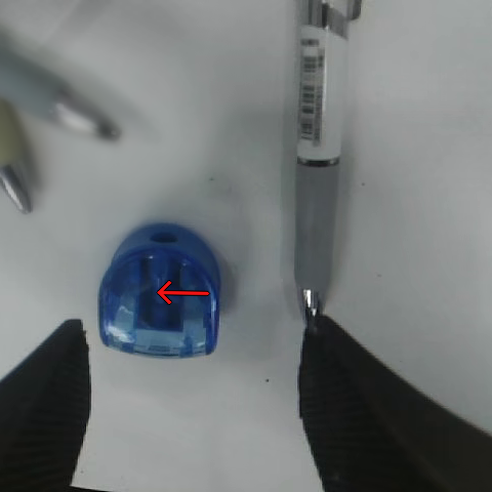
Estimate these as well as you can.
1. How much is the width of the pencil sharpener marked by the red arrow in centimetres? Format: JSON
{"estimate_cm": 3.6}
